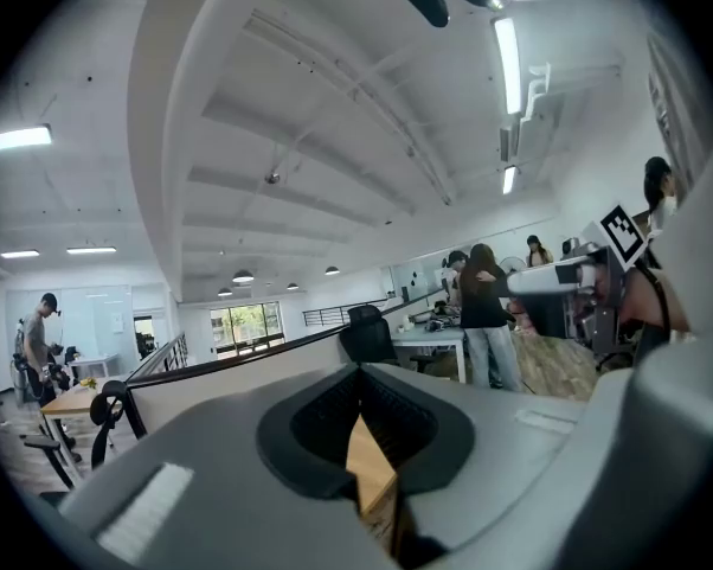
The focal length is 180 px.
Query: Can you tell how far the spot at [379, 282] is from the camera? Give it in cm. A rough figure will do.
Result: Its depth is about 605 cm.
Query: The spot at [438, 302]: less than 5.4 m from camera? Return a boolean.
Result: true
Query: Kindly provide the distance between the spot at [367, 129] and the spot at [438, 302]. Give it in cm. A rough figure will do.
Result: About 350 cm apart.
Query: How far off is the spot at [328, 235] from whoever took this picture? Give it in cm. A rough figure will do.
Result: Close to 618 cm.
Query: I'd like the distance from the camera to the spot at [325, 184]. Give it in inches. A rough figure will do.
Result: Looks like 142 in.
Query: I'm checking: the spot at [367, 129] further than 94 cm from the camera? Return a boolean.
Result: true
